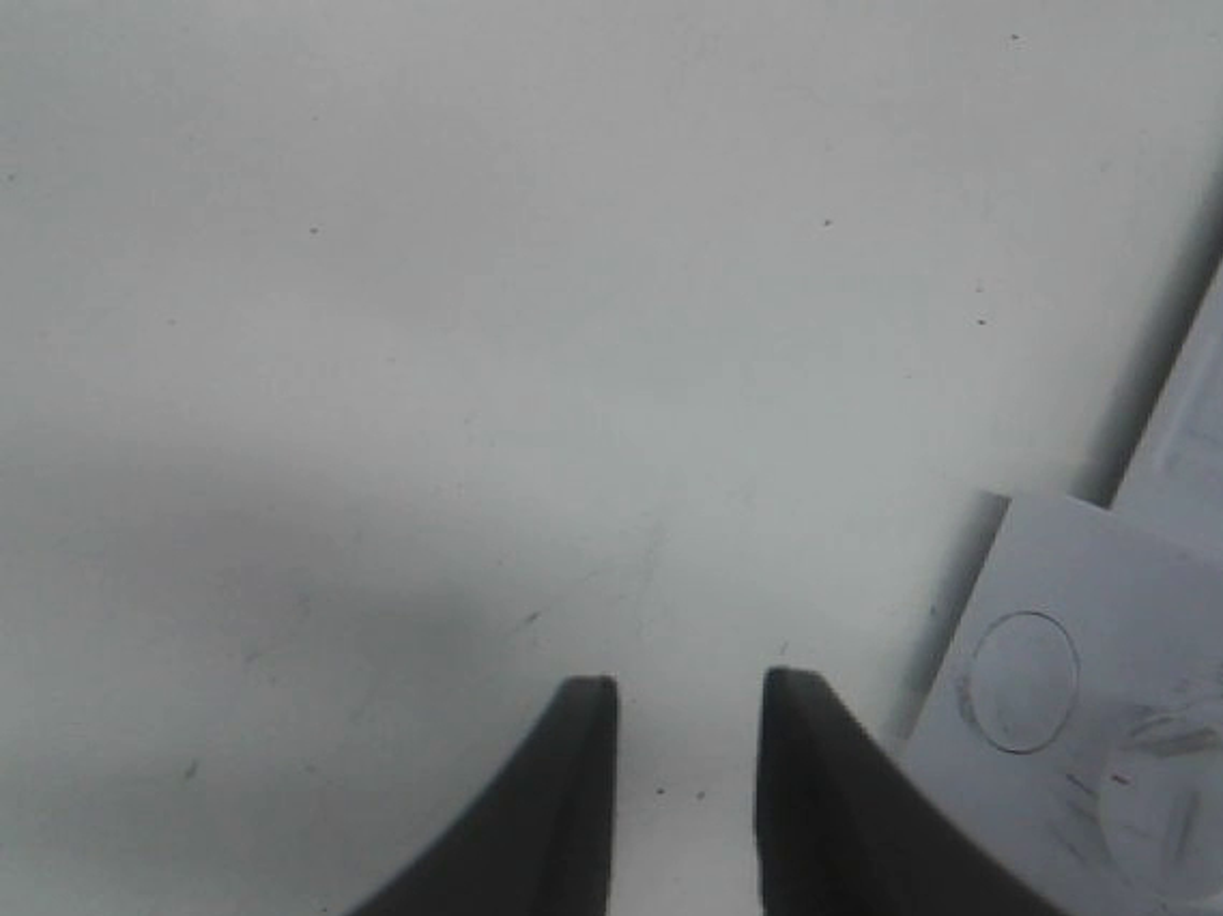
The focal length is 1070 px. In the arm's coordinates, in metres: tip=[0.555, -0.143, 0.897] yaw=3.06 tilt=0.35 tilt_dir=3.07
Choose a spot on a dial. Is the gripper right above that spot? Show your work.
Dial: at (1206, 807)
Where the gripper would land: (461, 397)
Gap right in the picture ≈ 0.117 m
Gap up in the picture ≈ -0.059 m
Picture right, in the arm's axes = (cos(yaw), sin(yaw)) = (cos(3.06), sin(3.06)) = (-0.997, 0.082)
Picture up, in the arm's axes = (-sin(yaw), cos(yaw)) = (-0.082, -0.997)
Move = gap right × picture right + gap up × picture up = 0.117 × (-0.997, 0.082) + (-0.059) × (-0.082, -0.997) = (-0.112, 0.068) m
Goal = tip + move = (0.555, -0.143) + (-0.112, 0.068) = (0.443, -0.075) m
Distance to move = √((-0.112)² + 0.068²) = 0.131 m
Lined up (within 0.02 m)? 0.131 ≥ 0.02, so no
